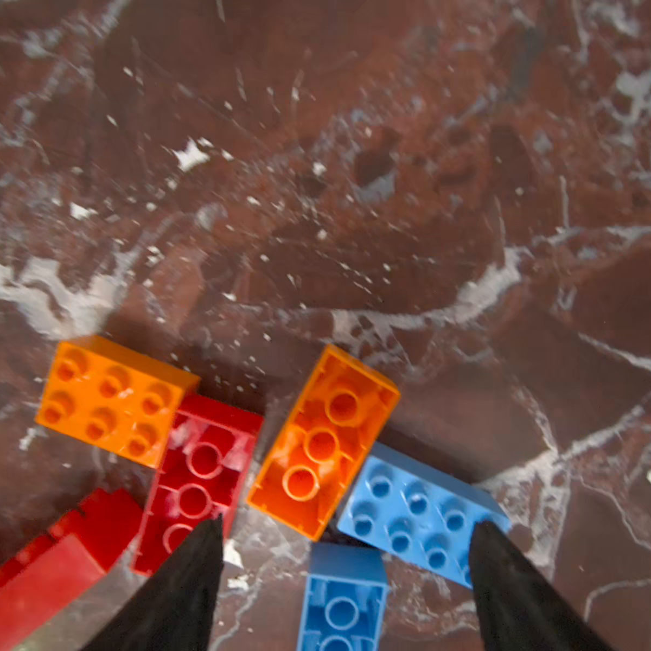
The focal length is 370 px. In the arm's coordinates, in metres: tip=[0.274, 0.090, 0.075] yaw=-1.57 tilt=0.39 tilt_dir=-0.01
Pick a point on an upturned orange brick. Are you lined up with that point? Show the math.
Upturned orange brick: at (321, 445)
Spot straight below the gripper: (335, 456)
Gap right in the image: about -0.005 m
Gap up in the image: about 0.003 m
Image right, in the arm's axes = (cos(yaw), sin(yaw)) = (cos(-1.57), sin(-1.57)) = (0.001, -1.000)
Image up, in the arm's axes = (-sin(yaw), cos(yaw)) = (1.000, 0.001)
Move = gap right * image right + gap up * image up = -0.005 * (0.001, -1.000) + 0.003 * (1.000, 0.001) = (0.003, 0.005) m
New position = tip + move = (0.274, 0.090) + (0.003, 0.005) = (0.277, 0.095) m
Distance to move = sqrt(0.003^2 + 0.005^2) = 0.006 m
Lined up (within 0.02 m)? 0.006 < 0.02, so yes
